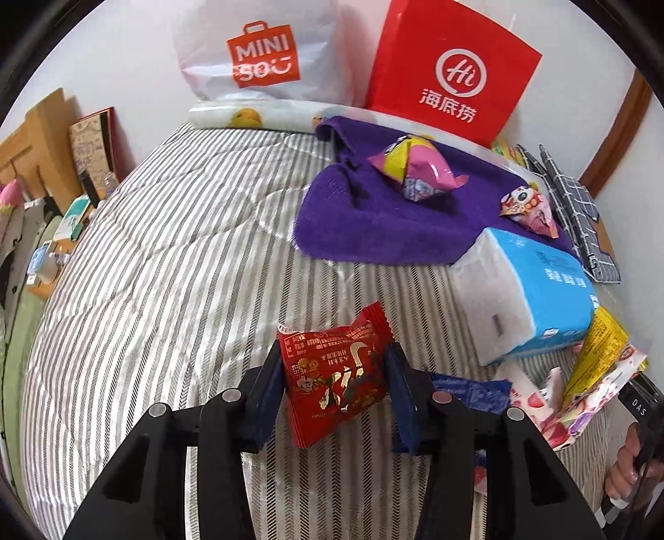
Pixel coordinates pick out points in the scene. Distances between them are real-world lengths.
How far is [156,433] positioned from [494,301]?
188mm

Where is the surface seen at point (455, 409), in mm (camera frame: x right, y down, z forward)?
(37, 40, 67)

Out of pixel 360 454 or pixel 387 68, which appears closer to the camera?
pixel 360 454

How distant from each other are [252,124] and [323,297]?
266 mm

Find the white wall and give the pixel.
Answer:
(137, 75)

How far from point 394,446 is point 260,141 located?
0.34 metres

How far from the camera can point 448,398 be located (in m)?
0.07

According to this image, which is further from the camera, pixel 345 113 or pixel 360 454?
pixel 345 113

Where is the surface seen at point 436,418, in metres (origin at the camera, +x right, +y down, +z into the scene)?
(0.031, 0.042, 0.067)

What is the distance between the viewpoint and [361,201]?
22.5 centimetres

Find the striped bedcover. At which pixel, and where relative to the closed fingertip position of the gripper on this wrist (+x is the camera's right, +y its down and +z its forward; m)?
(174, 266), offset (-0.113, -0.046, 0.023)

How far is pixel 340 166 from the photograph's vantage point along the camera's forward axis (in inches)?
7.20

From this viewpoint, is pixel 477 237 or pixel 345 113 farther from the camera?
pixel 345 113

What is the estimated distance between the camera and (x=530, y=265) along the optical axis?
13.8cm

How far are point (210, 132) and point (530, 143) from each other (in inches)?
26.52

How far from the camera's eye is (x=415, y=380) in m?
0.08

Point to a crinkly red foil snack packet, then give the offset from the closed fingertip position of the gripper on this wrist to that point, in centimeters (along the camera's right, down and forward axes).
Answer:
(332, 374), offset (-0.1, 0.1, -3.4)

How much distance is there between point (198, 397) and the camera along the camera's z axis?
0.11 meters

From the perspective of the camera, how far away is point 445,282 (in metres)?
0.19

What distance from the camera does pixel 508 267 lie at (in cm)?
13.7
